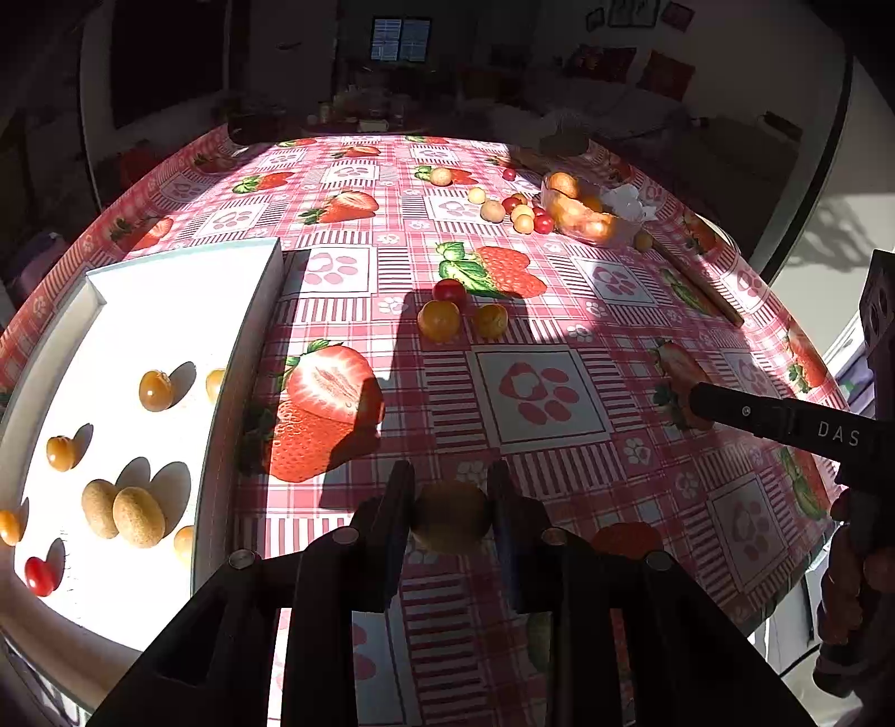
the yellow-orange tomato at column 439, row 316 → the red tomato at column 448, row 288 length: 0.03 m
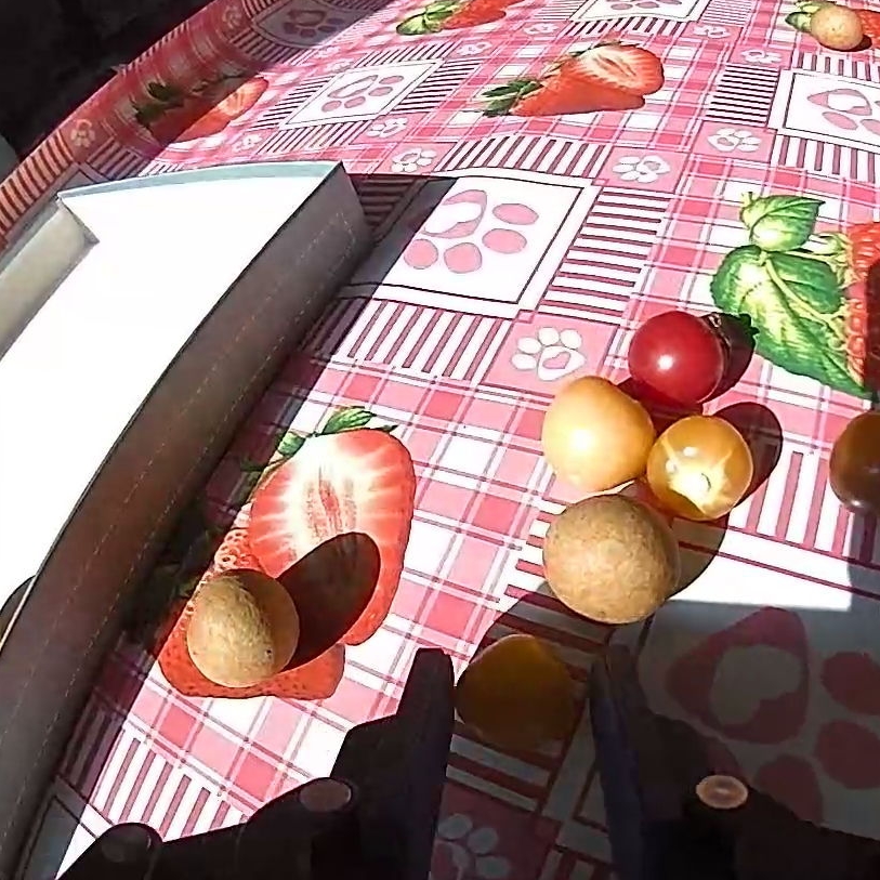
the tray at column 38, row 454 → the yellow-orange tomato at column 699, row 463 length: 0.22 m
